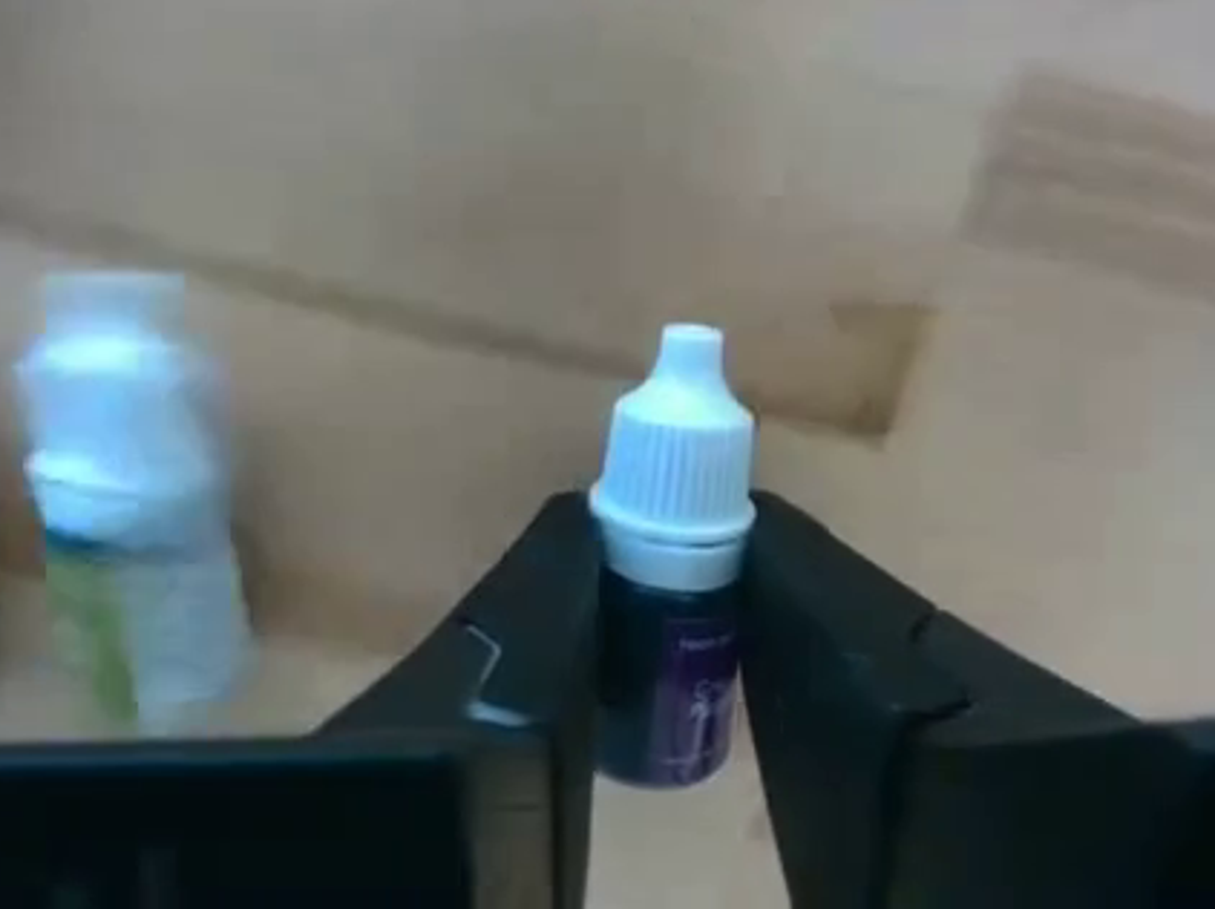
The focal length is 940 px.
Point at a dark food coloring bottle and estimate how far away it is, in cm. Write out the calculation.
Location: (672, 504)
Endpoints: (672, 326), (672, 786)
Apparent size = 786 - 326 = 460 px
Physical size ~ 4.8 cm
Distance = focal length * physical size / apparent size = 940 * 4.8 / 460 = 9.8 cm
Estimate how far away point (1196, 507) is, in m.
0.110
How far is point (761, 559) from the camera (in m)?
0.088
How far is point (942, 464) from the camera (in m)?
0.110
